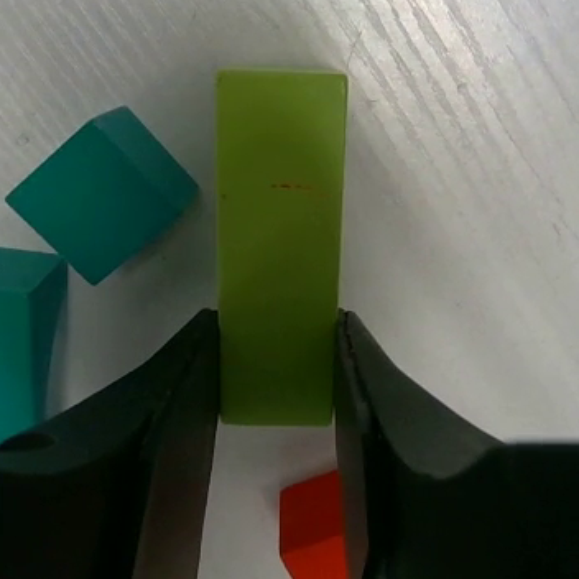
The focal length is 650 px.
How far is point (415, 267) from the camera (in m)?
0.160
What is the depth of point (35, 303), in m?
0.138
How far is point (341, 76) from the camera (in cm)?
12.2
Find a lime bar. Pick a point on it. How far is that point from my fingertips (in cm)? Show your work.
Where the fingertips would meet: pixel (279, 328), depth ~ 14.9 cm
Lime bar: pixel (282, 119), depth ~ 12.4 cm
Forward = object depth - fingertip depth = 12.4 - 14.9 = -2.5 cm
Right of the fingertips ~ 0.2 cm
Down from the fingertips ~ -4.3 cm
Distance = sqrt(forward**2 + right**2 + down**2) = sqrt((-2.5)**2 + 0.2**2 + (-4.3)**2) = 5.0 cm
